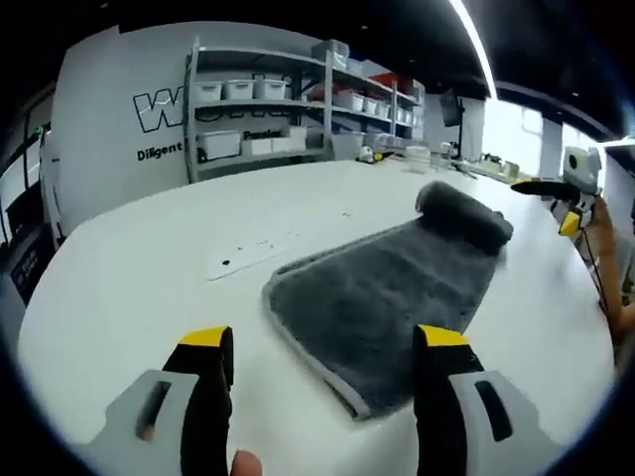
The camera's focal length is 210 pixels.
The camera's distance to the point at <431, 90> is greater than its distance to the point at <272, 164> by 147 centimeters.
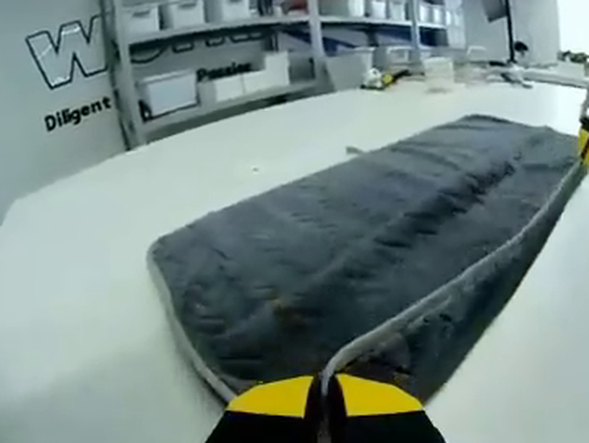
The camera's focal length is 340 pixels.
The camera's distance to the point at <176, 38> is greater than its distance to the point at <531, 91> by 128 centimeters.
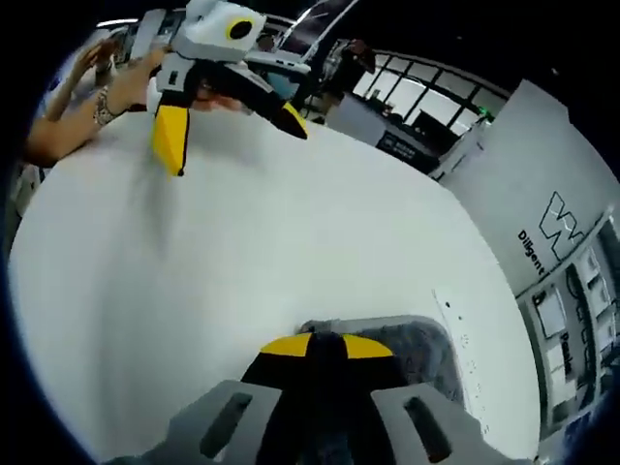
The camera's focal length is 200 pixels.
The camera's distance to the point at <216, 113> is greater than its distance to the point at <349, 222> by 4 centimeters.
